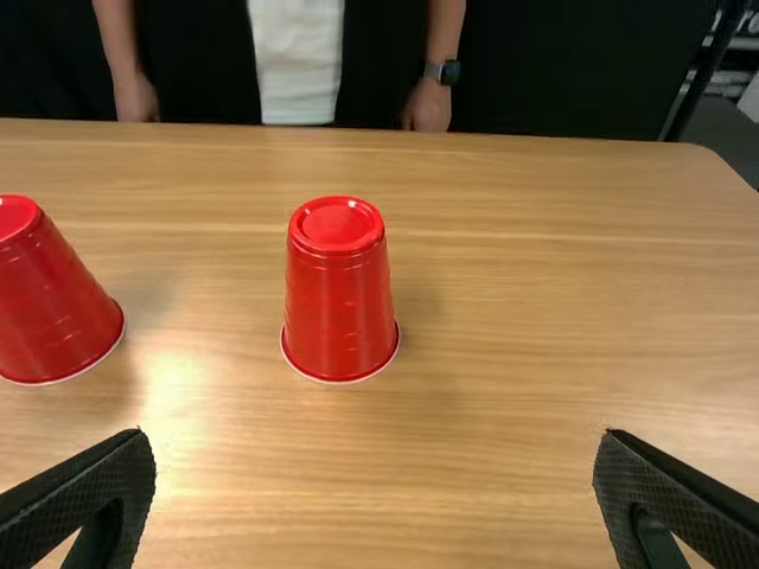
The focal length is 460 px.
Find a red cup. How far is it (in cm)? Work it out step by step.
Pixel: (340, 328)
Edge pixels: (337, 383), (349, 197)
Span in pixels = √((349 − 337)² + (383 − 197)²) = 186 px
Actual span ≈ 13.6 cm
Distance = focal length × actual span ÷ span in pixels = 460 × 13.6 ÷ 186 = 33.6 cm
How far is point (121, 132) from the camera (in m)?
0.628
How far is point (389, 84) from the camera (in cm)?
66.4
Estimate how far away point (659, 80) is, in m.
0.857
